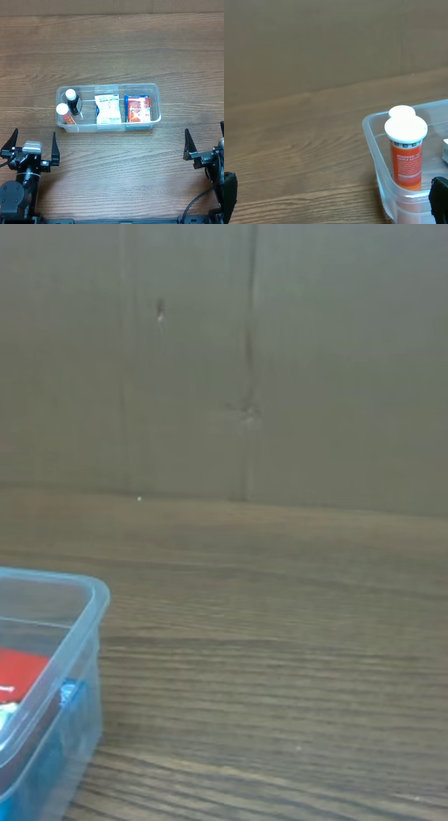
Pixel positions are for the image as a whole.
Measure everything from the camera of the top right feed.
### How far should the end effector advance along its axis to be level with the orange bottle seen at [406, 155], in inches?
2.5 in along the approach axis.

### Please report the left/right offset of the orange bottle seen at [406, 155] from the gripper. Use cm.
6.1 cm right, roughly.

